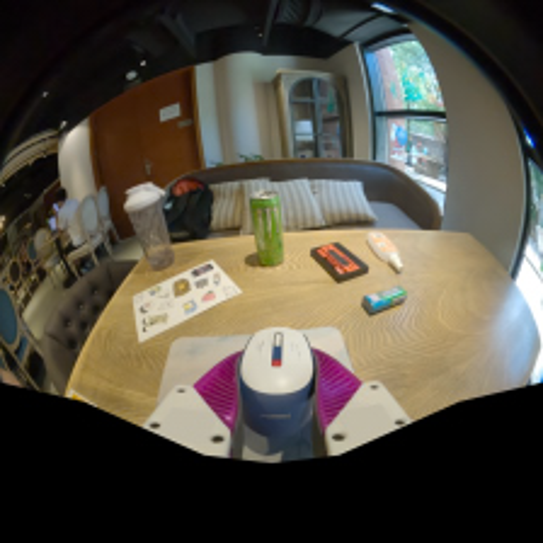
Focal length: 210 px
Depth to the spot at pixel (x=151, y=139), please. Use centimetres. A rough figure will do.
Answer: The spot at pixel (x=151, y=139) sits about 227 centimetres away.
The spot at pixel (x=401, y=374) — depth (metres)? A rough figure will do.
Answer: 0.22 metres, roughly.
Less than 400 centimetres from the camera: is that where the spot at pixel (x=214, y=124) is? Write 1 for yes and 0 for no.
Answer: 1
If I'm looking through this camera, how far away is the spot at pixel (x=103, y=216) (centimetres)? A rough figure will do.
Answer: The spot at pixel (x=103, y=216) sits about 237 centimetres away.
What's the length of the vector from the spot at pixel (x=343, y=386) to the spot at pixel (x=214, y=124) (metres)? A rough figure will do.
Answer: Estimated: 3.09 metres.
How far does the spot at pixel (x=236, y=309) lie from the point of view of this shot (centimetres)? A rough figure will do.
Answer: About 36 centimetres from the camera.
